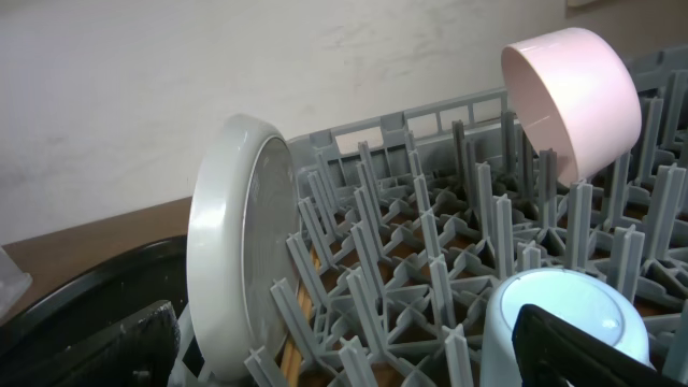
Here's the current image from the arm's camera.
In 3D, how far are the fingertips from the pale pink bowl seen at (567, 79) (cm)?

21.9 cm.

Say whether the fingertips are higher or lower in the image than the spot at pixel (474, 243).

Lower.

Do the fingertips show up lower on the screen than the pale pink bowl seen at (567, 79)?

Yes.

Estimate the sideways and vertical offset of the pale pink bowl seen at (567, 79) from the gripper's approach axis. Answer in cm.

Right by 14.3 cm, up by 4.5 cm.

